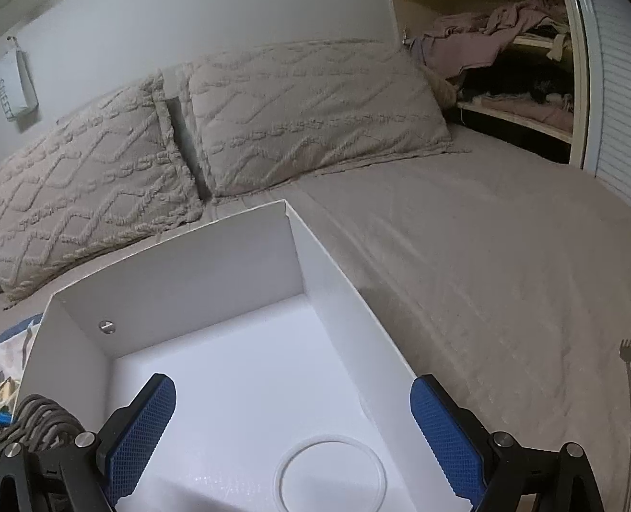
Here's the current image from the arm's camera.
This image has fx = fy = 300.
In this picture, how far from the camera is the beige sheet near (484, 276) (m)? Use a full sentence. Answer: The distance from the camera to the beige sheet near (484, 276) is 0.323 metres.
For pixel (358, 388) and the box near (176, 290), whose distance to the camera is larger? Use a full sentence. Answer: Of pixel (358, 388) and the box near (176, 290), the one sitting further away is the box near (176, 290).
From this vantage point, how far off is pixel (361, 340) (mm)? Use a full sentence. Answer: Relative to the camera, pixel (361, 340) sits at a depth of 176 millimetres.
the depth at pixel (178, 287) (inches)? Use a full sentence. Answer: The camera sees pixel (178, 287) at a depth of 10.7 inches.
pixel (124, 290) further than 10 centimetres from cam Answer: Yes
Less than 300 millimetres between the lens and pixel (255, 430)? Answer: Yes
